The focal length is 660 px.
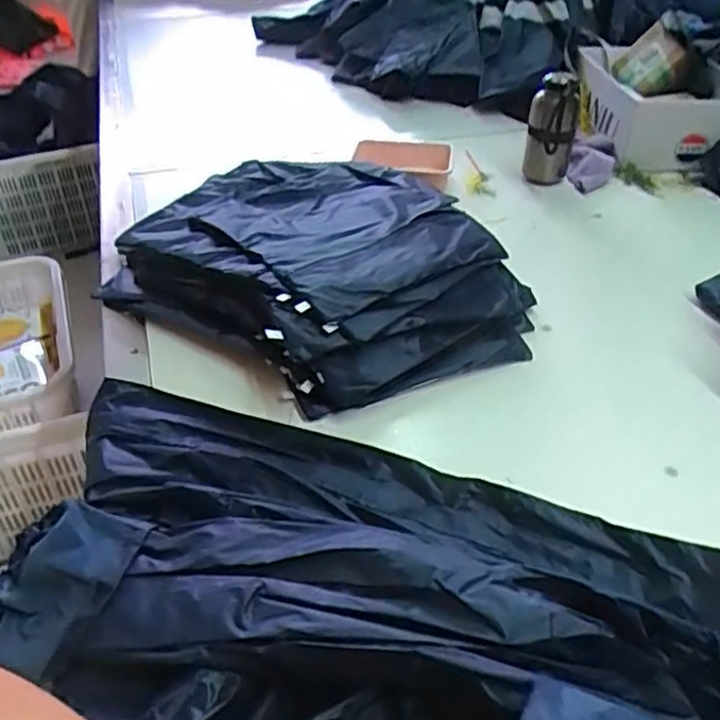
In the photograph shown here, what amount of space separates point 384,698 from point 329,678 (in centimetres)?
4.2

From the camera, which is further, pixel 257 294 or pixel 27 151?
pixel 27 151

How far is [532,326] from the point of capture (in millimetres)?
805

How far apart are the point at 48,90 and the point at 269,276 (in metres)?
1.843

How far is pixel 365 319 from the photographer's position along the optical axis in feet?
2.211

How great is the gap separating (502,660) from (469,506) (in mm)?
157

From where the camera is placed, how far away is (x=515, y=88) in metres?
1.412

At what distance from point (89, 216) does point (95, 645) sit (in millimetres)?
2135

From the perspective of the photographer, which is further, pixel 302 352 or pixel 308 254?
pixel 308 254

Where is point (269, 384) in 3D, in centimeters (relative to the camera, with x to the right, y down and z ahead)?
(-9.8, 2.7, 70.7)

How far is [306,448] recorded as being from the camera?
0.638 metres

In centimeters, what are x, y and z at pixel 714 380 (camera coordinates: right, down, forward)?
(40.2, 2.3, 74.3)

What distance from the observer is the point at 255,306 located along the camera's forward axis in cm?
71.2

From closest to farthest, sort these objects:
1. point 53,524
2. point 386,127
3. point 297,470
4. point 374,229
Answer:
point 53,524 → point 297,470 → point 374,229 → point 386,127

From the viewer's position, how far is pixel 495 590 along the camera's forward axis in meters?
0.472

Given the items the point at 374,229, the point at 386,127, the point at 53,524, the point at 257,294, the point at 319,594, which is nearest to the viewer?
the point at 319,594

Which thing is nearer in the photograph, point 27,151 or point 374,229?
point 374,229

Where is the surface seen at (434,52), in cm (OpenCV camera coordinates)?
(16.9, -69.4, 148.0)

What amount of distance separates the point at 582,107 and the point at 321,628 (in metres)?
1.138

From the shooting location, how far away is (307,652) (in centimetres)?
44.7

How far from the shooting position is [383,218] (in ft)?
2.712

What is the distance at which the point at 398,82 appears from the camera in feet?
4.858

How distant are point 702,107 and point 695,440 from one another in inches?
29.45
